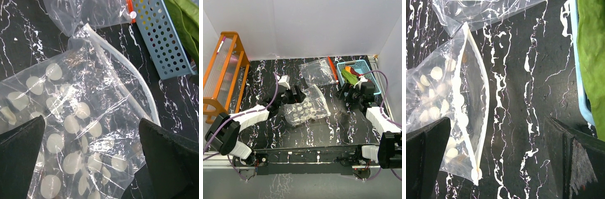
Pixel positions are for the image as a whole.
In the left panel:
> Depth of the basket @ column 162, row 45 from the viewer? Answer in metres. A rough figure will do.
0.38 m.
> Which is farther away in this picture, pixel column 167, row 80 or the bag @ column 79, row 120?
Pixel column 167, row 80.
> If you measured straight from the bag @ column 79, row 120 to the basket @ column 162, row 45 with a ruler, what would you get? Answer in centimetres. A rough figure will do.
26 cm.
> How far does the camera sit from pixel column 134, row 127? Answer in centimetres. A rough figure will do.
35 cm.
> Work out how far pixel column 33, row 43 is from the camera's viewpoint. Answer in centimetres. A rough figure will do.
25 cm.
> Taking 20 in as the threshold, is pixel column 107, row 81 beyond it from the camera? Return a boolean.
False
